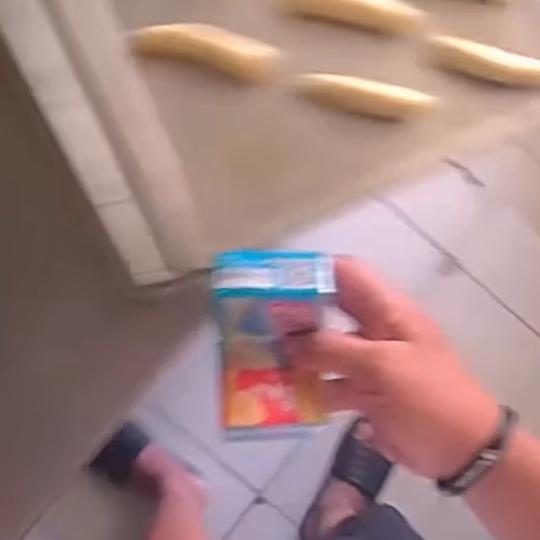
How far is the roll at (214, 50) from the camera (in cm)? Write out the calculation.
Endpoints: (134, 32), (276, 71)
Real span ≈ 10.7 cm
Apparent span = √((276 - 134)² + (71 - 32)²) = 147 px
Focal length ≈ 700 px
Distance = focal length · real span / apparent span = 700 · 10.7 / 147 = 51.0 cm
